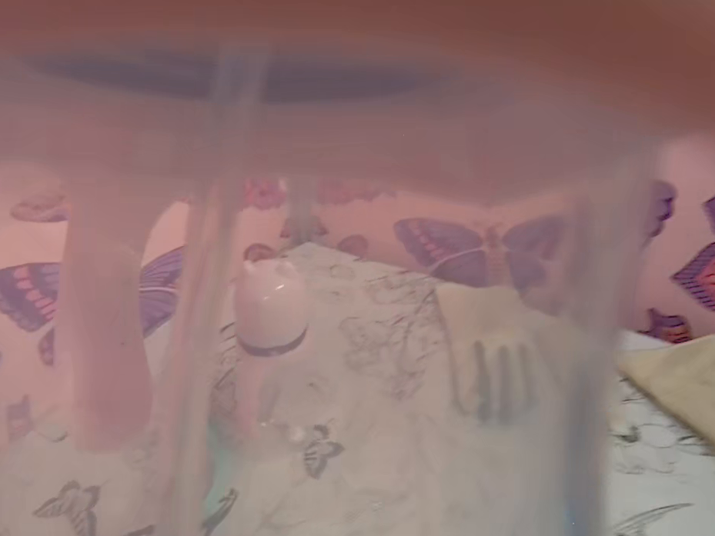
How far away from the viewer does the point at (626,521) sit (millimetres)? -> 460
depth check: the point at (633,510) beyond the point at (689,321)? -> no
Give an estimate of the distance between the point at (658,535) and the point at (679,235). (Unit: millimetres) -> 322
